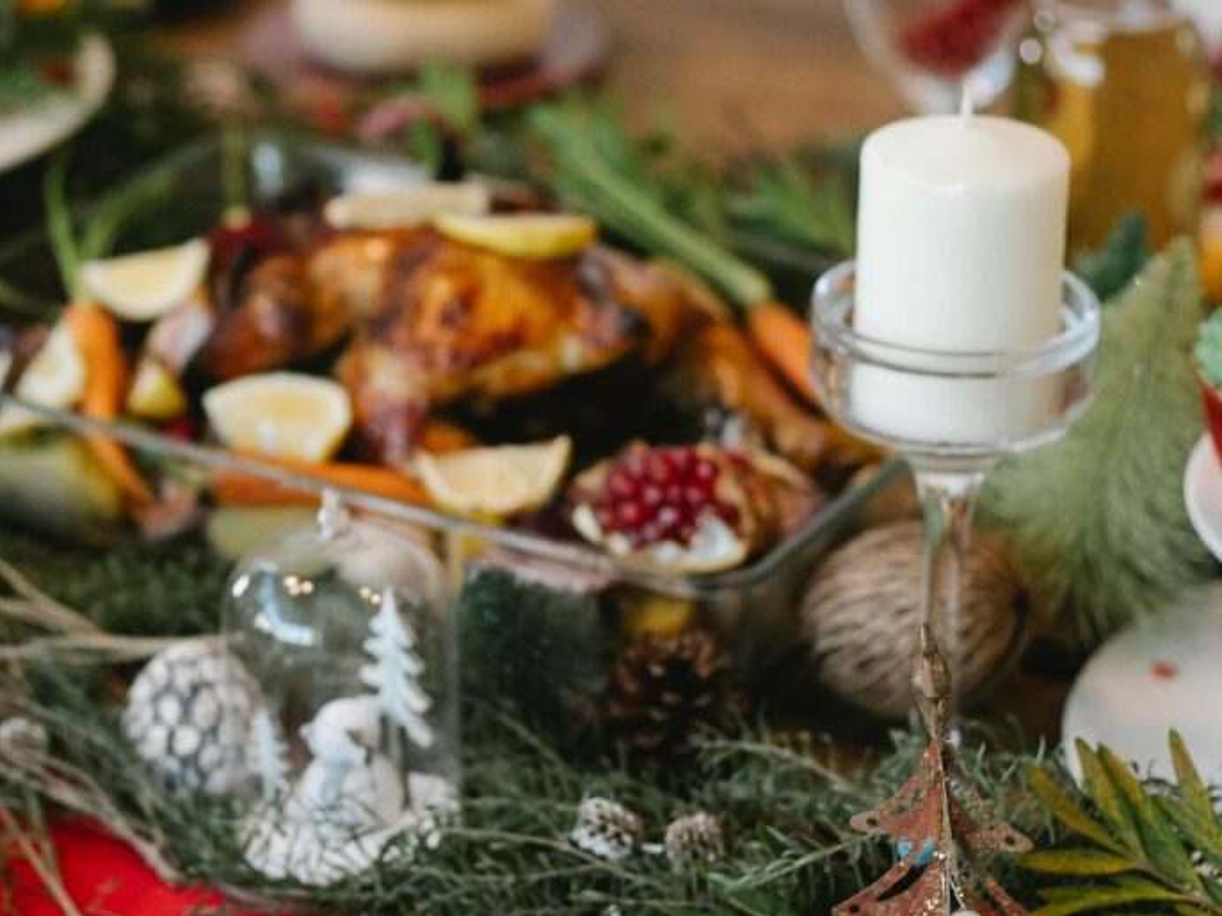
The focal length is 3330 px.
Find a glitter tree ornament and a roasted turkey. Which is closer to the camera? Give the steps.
Glitter tree ornament: at (941, 915), depth ≈ 93.2 cm
Roasted turkey: at (438, 324), depth ≈ 118.9 cm
Depths: 93.2 < 118.9
Answer: glitter tree ornament
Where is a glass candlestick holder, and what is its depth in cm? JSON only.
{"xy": [952, 411], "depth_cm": 100.9}
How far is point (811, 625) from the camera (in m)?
1.113
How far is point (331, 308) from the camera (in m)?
1.231
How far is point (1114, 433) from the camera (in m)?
1.109
